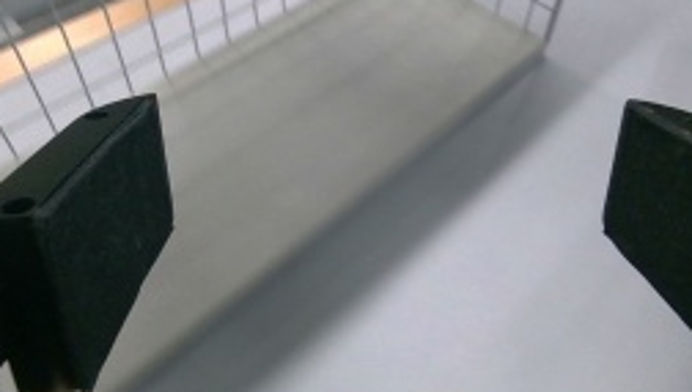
Operator: Estimate the distance between the camera and the spot at pixel (523, 228).
Robot: 333 mm
Operator: Is the spot at pixel (616, 56) nearer the camera than the spot at pixel (432, 176) is?
Robot: no
Operator: Which is nearer in depth, the spot at pixel (86, 138) or the spot at pixel (539, 300)?
Robot: the spot at pixel (86, 138)
Operator: How much is the distance from the spot at pixel (523, 228) to the spot at pixel (196, 283)?
Robot: 177 mm
Operator: is the spot at pixel (196, 283) more distant from the lens than the spot at pixel (657, 190)
Robot: yes
Operator: Now find how far the spot at pixel (616, 56) is from the spot at pixel (86, 138).
Robot: 423 mm
